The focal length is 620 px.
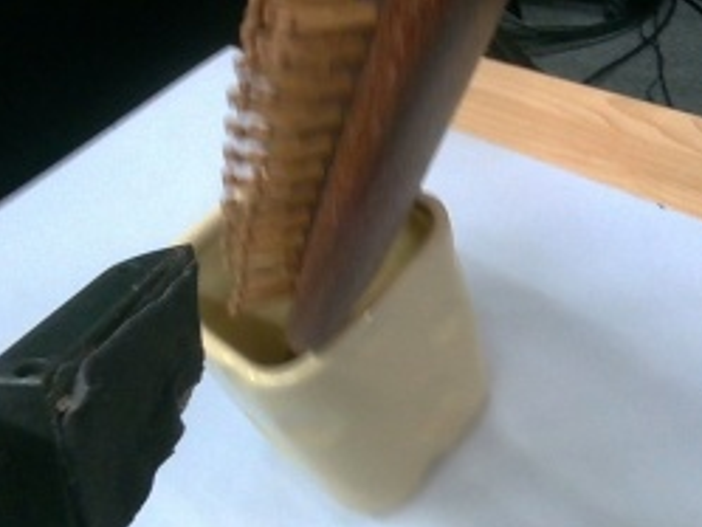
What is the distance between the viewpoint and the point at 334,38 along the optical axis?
0.093 meters

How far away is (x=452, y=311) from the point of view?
0.200 metres

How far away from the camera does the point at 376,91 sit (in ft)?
0.309

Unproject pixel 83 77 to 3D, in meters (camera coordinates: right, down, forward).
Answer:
(-0.465, -0.325, 1.089)

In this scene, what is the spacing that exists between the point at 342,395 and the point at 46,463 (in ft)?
0.382

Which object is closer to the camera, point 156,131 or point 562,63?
point 156,131

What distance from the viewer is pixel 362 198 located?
0.110 m

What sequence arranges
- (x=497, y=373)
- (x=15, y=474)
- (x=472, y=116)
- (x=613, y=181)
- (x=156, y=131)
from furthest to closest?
(x=156, y=131) → (x=472, y=116) → (x=613, y=181) → (x=497, y=373) → (x=15, y=474)

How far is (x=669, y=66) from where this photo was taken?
4.265 ft

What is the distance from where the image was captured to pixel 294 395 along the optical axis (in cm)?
16.9

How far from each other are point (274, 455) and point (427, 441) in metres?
0.080

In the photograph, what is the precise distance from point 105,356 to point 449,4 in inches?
2.49

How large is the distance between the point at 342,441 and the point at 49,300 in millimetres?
272

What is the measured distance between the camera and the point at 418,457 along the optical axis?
0.751ft

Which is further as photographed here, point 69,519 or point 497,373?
point 497,373

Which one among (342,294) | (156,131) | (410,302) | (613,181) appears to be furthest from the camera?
(156,131)

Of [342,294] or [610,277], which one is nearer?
[342,294]

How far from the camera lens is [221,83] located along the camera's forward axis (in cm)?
50.7

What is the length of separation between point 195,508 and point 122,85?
1.036m

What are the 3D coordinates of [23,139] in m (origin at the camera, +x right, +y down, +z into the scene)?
(-0.555, -0.212, 1.074)

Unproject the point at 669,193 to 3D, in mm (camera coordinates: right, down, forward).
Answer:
(175, -39, 324)

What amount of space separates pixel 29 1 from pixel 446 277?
1042 millimetres

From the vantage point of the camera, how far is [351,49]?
95 mm
